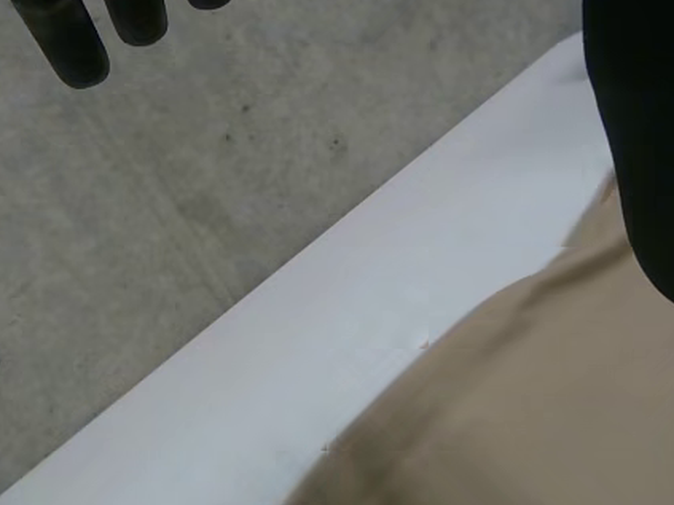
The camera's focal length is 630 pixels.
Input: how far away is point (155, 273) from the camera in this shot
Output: Roughly 0.640 meters.
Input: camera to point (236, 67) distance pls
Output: I'd say 0.675 meters.
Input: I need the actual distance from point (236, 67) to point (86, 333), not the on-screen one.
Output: It comes to 0.319 meters.
